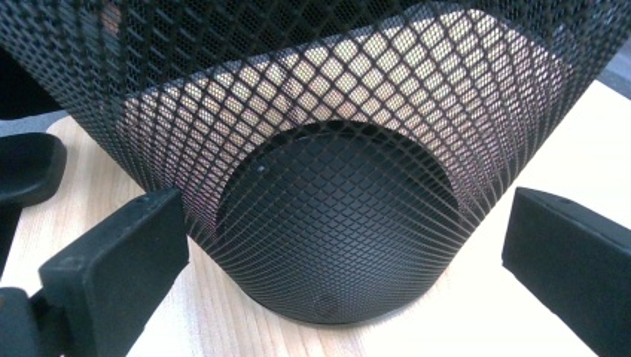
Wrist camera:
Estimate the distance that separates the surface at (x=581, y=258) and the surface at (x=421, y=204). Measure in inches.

2.5 in

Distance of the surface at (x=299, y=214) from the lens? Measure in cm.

12.7 cm

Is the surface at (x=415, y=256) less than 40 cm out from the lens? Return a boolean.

true

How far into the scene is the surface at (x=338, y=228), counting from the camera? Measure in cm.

13.3 cm

